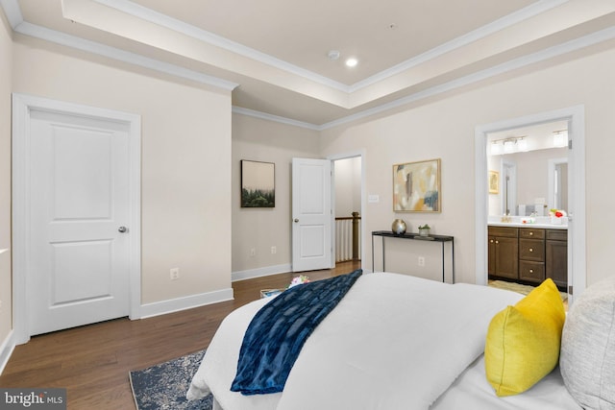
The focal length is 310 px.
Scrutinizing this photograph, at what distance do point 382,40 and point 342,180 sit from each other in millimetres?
3881

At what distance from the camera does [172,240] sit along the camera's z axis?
132 inches

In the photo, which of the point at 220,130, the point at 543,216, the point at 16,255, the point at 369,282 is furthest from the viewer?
the point at 543,216

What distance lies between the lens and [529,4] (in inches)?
108

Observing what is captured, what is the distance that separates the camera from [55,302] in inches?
110

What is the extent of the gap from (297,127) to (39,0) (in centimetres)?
358

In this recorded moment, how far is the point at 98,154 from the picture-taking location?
2977 millimetres

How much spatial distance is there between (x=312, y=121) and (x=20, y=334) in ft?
14.7

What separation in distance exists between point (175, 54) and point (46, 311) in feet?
8.71

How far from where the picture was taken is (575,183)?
113 inches

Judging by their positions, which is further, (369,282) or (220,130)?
(220,130)

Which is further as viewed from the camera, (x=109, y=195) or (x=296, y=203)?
(x=296, y=203)

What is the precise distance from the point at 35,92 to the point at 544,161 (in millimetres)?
6427

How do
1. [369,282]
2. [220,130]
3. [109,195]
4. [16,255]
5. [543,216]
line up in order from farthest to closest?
[543,216] > [220,130] > [109,195] > [16,255] > [369,282]

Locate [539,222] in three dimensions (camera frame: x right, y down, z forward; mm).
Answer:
(3591, 268, 4801)

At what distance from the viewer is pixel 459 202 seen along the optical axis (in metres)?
3.77

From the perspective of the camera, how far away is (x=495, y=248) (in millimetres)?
4703

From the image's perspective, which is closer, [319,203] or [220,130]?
[220,130]

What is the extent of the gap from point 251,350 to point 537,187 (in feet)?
17.7

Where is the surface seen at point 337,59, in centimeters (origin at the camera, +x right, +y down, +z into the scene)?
(36, -175, 371)

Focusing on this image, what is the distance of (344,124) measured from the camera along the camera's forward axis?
5191 millimetres

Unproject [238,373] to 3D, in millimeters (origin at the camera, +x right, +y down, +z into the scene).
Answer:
(-291, 712, 1313)

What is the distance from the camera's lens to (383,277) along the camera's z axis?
212 centimetres
